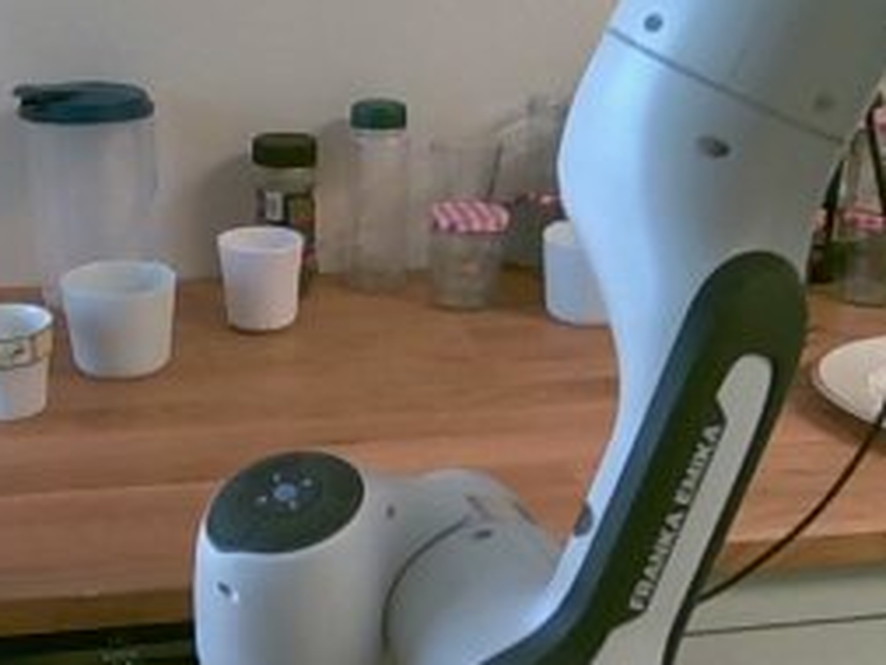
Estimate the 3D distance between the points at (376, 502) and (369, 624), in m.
0.056
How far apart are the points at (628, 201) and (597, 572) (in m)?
0.148
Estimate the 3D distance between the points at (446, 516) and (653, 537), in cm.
11.6
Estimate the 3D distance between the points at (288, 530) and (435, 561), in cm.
8.0
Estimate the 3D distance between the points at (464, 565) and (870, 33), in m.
0.272
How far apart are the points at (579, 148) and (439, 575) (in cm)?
19.7
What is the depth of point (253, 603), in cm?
60.5
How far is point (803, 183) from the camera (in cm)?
55.4
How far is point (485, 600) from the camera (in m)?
0.610
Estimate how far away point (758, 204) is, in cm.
54.6
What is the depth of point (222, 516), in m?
0.621
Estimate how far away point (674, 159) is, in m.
0.545
